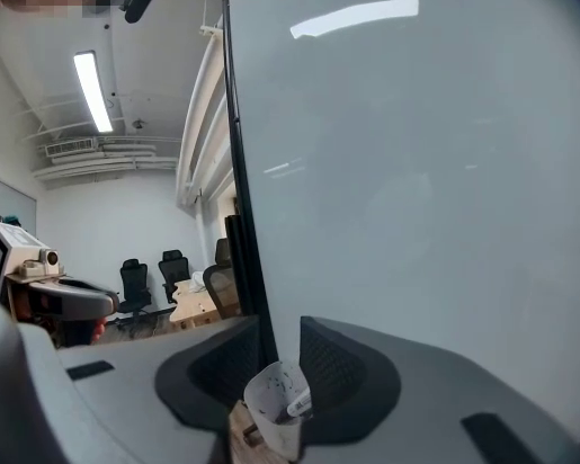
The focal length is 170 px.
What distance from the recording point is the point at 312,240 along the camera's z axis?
5.48 inches

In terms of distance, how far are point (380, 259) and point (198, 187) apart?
105.72 inches

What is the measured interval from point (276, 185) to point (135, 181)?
3.680 m

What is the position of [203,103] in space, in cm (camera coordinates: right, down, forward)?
(-53.7, -82.7, 85.7)

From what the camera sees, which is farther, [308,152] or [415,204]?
[308,152]

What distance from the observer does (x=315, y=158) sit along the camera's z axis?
0.423 ft

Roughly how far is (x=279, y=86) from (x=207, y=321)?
111.9 centimetres

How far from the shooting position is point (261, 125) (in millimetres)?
160

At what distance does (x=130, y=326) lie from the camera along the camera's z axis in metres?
1.950

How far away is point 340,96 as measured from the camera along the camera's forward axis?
0.356 feet

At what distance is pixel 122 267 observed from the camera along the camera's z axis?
2.022 metres

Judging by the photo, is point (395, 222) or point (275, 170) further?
point (275, 170)

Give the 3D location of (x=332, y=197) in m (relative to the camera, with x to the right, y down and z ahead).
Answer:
(0.032, -0.026, 0.124)

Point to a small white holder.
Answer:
(270, 413)

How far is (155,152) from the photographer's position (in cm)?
238.4

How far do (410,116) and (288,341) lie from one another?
223 mm

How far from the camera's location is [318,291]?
0.140 m

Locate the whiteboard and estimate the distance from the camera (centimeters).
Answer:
(427, 178), 8.5 centimeters

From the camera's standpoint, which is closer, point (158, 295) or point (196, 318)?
point (196, 318)

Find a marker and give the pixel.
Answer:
[299, 406]
